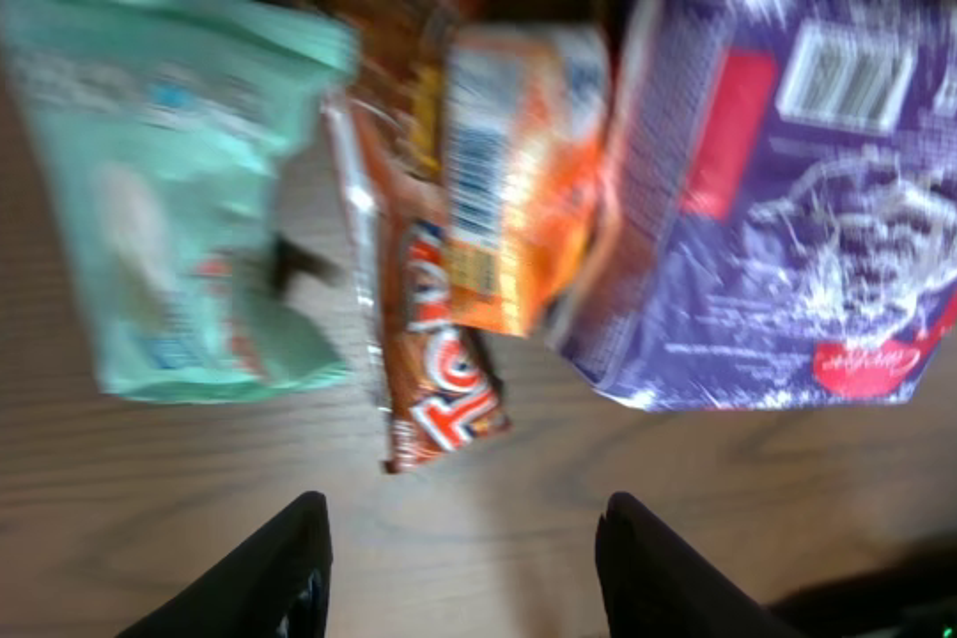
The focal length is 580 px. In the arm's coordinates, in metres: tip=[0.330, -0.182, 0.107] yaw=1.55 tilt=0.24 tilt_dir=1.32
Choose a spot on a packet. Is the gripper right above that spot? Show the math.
Packet: pixel (169, 87)
Going straight down, the gripper lands at: (388, 289)
Gap right in the image ≈ -0.045 m
Gap up in the image ≈ 0.059 m
Image right, in the arm's axes = (cos(yaw), sin(yaw)) = (cos(1.55), sin(1.55)) = (0.021, 1.000)
Image up, in the arm's axes = (-sin(yaw), cos(yaw)) = (-1.000, 0.021)
Move = gap right · image right + gap up · image up = -0.045 · (0.021, 1.000) + 0.059 · (-1.000, 0.021) = (-0.060, -0.044) m
New position = tip + move = (0.330, -0.182) + (-0.060, -0.044) = (0.270, -0.226) m
Length of the move = √((-0.060)² + (-0.044)²) = 0.074 m
Lined up (within 0.02 m)? 0.074 ≥ 0.02, so no
